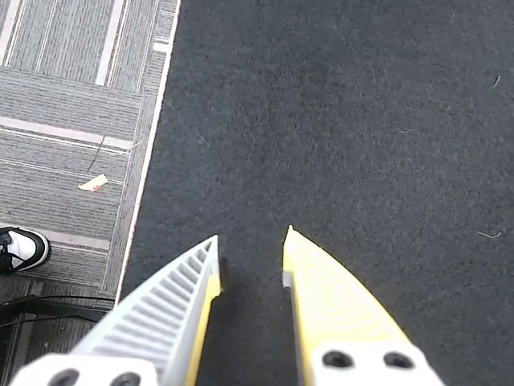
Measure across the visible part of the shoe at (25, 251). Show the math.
Actual span ≈ 9.2 cm
Edges: (25, 228), (25, 270)
Span in pixels = 270 - 228 = 42 px
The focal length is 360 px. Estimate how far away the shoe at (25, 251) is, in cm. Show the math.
Distance = focal length · actual span / span in pixels = 360 · 9.2 / 42 = 78.9 cm
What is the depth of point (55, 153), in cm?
88.9
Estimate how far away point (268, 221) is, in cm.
16.1
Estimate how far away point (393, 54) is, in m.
0.173
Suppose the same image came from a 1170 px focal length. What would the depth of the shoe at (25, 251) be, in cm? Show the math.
Distance = focal length · actual span / span in pixels = 1170 · 9.2 / 42 = 256.3 cm
